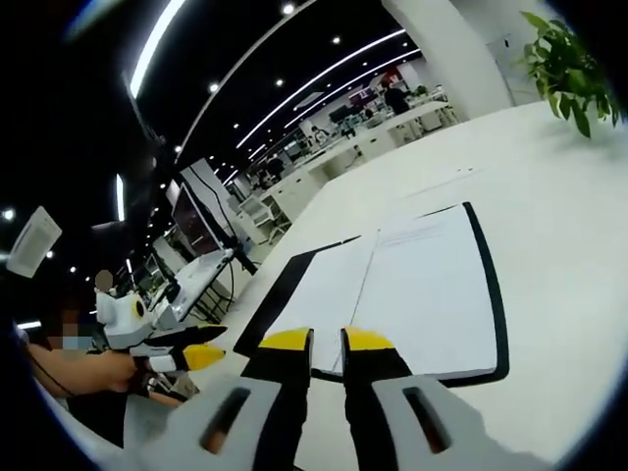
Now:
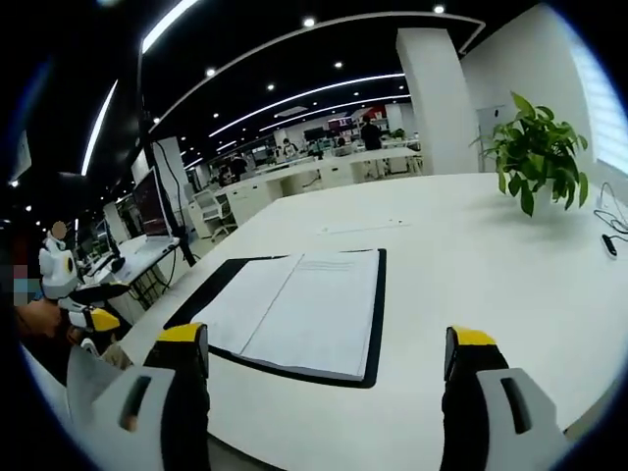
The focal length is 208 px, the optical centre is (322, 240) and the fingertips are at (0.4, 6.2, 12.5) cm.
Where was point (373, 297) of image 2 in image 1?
[480, 261]
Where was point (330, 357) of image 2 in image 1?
[454, 351]
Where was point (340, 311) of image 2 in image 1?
[448, 286]
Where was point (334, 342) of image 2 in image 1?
[455, 325]
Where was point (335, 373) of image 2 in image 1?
[463, 372]
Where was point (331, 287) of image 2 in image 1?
[426, 258]
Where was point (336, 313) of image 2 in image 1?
[444, 290]
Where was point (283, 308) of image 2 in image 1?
[376, 298]
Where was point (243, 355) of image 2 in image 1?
[337, 371]
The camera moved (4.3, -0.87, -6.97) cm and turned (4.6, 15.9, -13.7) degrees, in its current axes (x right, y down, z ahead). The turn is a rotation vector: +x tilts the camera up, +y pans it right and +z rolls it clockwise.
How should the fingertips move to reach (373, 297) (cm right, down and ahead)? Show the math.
Same point in image 1: (480, 261)
Lens distortion: too large to triangulate
Depth: about 32.4 cm
Right of the camera: about 8.4 cm
Down from the camera: about 9.4 cm
Offset = (right, down, depth) - fingertips = (8.4, 9.4, 32.4) - (0.4, 6.2, 12.5) = (8.0, 3.2, 19.9) cm
Between the fingers? no
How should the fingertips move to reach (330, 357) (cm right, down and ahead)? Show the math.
Same point in image 1: (454, 351)
Lens distortion: too large to triangulate
Depth: about 23.9 cm
Right of the camera: about 1.1 cm
Down from the camera: about 15.2 cm
Offset = (right, down, depth) - fingertips = (1.1, 15.2, 23.9) - (0.4, 6.2, 12.5) = (0.7, 9.0, 11.4) cm
Between the fingers? no
